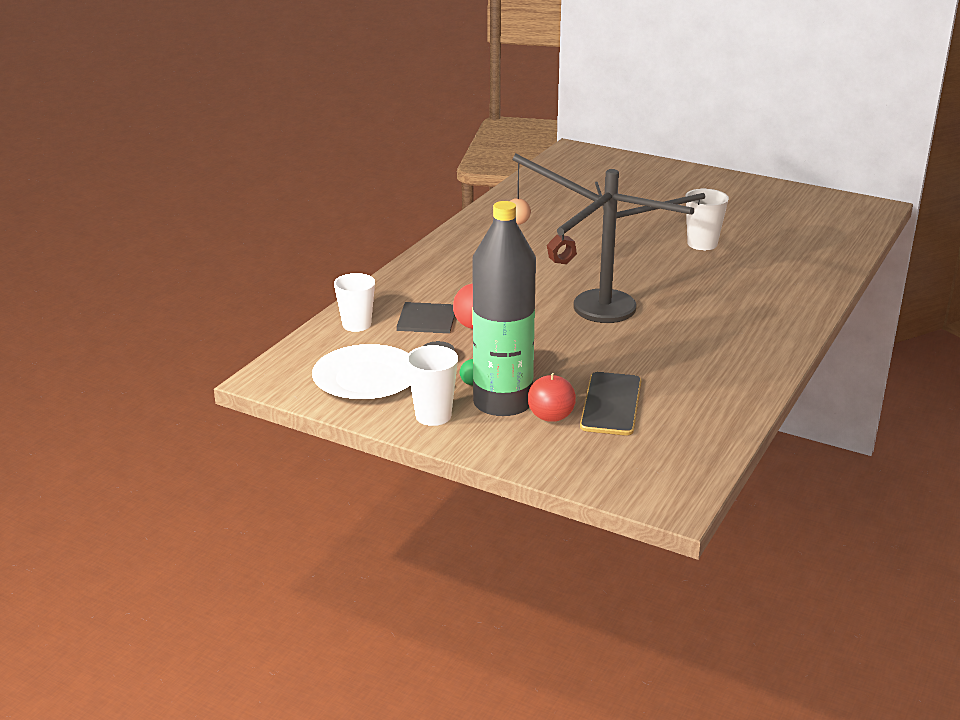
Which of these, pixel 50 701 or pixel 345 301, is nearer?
pixel 345 301

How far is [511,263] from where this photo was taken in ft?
5.624

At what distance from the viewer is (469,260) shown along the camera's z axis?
227.7 cm

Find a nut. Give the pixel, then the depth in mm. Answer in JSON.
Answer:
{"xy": [567, 253], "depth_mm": 1928}

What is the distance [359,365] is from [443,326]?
174mm

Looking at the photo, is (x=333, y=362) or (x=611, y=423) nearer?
(x=611, y=423)

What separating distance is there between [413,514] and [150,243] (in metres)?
1.565

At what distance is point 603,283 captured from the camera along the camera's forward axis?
6.829ft

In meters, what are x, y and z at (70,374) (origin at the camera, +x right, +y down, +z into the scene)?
(-1.004, 0.036, 3.102)

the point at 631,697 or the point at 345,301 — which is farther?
the point at 631,697

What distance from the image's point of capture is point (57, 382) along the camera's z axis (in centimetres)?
307.0

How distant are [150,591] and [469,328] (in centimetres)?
85.8

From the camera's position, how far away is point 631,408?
183.3 centimetres

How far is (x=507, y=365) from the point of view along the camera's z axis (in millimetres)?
1788

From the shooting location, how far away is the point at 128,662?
224.4cm

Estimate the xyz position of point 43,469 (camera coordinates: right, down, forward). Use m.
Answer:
(-0.950, 0.238, 2.755)

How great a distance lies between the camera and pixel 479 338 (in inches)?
70.26

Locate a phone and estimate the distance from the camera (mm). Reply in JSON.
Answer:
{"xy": [611, 403], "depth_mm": 1845}

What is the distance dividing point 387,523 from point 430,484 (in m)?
0.159
